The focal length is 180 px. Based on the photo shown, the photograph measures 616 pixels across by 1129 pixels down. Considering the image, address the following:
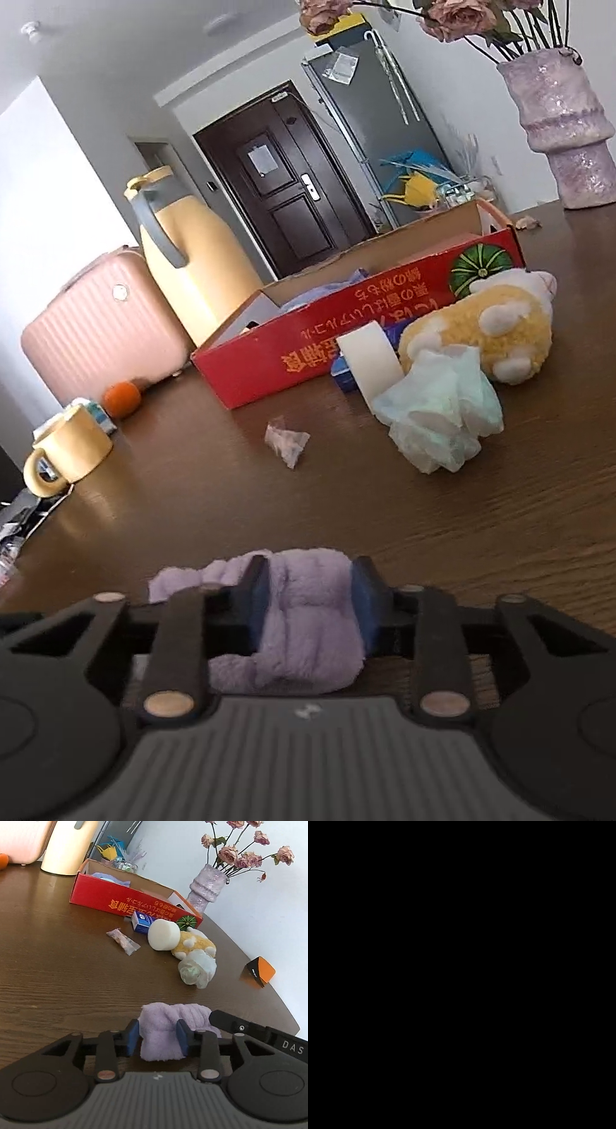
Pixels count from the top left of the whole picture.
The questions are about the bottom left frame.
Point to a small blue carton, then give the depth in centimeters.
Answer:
[142, 921], 35.1 centimeters

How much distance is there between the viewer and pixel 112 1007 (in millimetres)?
198

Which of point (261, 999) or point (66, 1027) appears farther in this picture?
point (261, 999)

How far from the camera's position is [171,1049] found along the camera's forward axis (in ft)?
0.463

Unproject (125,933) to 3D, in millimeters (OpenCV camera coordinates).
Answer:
(-56, -79, 333)

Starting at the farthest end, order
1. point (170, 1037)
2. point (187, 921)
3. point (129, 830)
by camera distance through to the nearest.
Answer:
1. point (129, 830)
2. point (187, 921)
3. point (170, 1037)

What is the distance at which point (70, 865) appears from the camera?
0.423m

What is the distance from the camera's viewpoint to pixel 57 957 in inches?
8.26

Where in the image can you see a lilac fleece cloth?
(172, 1029)

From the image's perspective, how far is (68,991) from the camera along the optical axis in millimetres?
182

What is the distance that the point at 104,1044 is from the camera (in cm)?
8.0

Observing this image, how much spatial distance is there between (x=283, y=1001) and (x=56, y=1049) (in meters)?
0.765

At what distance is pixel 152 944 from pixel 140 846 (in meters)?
2.399

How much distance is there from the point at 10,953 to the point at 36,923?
83 mm

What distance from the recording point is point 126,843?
2398 mm

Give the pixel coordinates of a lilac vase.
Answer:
(204, 887)

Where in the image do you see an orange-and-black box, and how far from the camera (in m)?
[258, 972], 0.565 m

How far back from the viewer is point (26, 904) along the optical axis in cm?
25.5

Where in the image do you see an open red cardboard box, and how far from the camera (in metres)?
(122,899), 0.350 metres

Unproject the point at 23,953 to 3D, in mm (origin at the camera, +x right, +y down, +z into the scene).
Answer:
(-169, -28, 182)

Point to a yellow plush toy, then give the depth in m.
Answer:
(195, 943), 0.331 m

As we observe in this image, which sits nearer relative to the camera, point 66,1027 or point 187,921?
point 66,1027

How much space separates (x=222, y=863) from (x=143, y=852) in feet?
5.723
